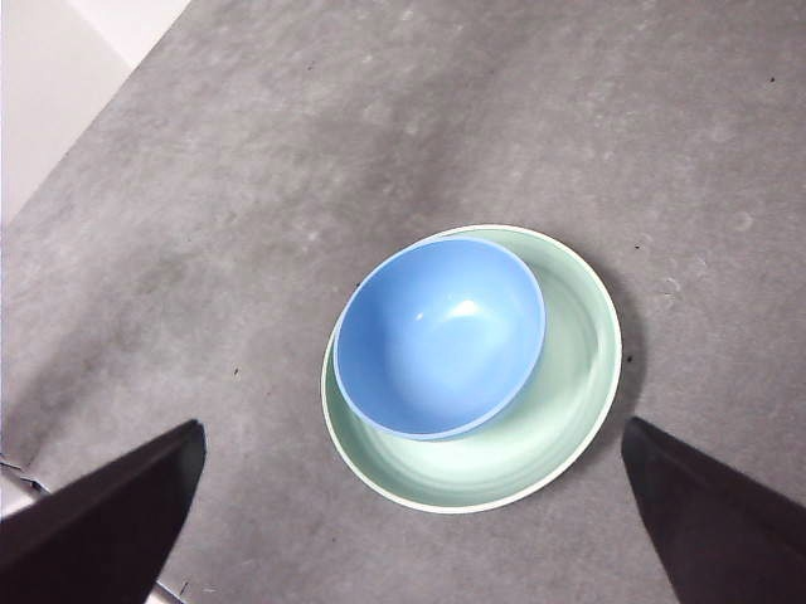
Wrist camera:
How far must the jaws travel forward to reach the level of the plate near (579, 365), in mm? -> Around 215 millimeters to go.
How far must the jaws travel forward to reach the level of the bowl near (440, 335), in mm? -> Around 265 millimeters to go.
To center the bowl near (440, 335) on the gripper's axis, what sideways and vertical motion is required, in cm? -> Aligning the claw with the bowl near (440, 335) in gripper coordinates takes 1.9 centimeters to the right and 9.8 centimeters down.
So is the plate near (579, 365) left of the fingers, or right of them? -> For the plate near (579, 365), it's right.
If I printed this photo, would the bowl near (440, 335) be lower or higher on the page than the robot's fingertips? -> The bowl near (440, 335) is higher in the photo.
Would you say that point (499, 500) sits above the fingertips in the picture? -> No.
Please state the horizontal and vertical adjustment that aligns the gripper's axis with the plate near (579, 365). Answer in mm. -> The gripper should go 105 millimeters to the right and 96 millimeters down.
